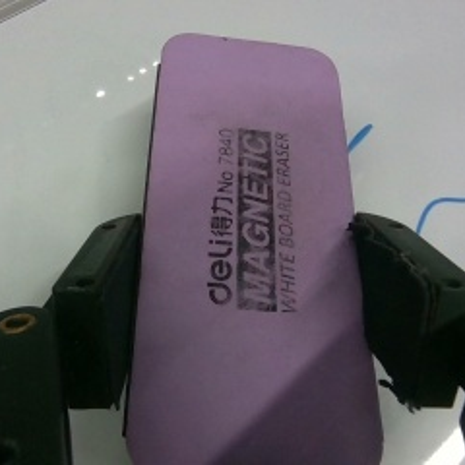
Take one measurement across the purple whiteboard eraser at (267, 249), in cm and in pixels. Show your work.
True size ~ 4.4 cm
Edges: (144, 249), (353, 249)
Apparent size = 353 - 144 = 209 px
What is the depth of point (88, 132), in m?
0.146
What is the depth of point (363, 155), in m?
0.142
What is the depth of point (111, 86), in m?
0.154
